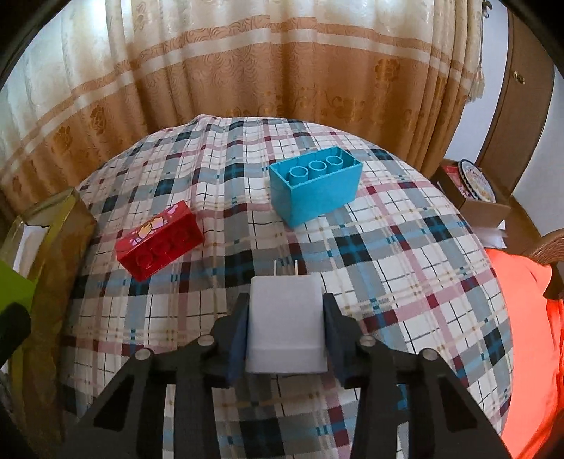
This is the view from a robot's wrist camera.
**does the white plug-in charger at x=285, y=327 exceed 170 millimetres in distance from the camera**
No

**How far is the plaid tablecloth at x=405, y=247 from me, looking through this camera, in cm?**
14.1 centimetres

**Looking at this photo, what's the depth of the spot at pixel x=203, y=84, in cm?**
34.0 centimetres

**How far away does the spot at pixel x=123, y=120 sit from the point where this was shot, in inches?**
15.0 inches

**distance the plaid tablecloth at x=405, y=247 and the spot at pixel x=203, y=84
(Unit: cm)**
46.8 centimetres

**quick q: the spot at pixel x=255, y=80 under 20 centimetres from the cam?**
No

